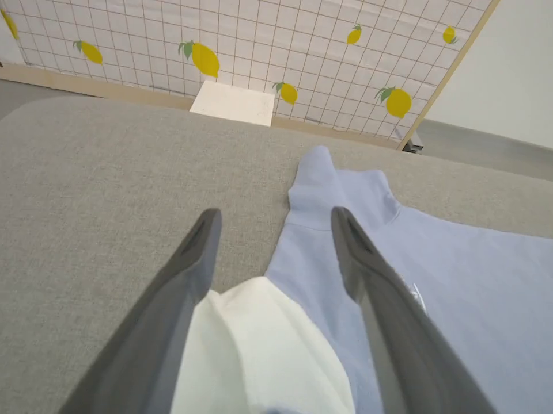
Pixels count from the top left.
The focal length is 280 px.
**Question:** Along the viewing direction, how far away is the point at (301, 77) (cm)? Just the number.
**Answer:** 80.8

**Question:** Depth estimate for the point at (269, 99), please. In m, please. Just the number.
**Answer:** 0.831

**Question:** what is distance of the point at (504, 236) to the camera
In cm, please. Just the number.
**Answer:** 33.3

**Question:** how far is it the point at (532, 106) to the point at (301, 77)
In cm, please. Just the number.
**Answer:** 92.6

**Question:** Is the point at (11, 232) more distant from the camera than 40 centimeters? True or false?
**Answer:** False.

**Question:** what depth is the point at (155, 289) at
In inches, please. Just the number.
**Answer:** 2.9

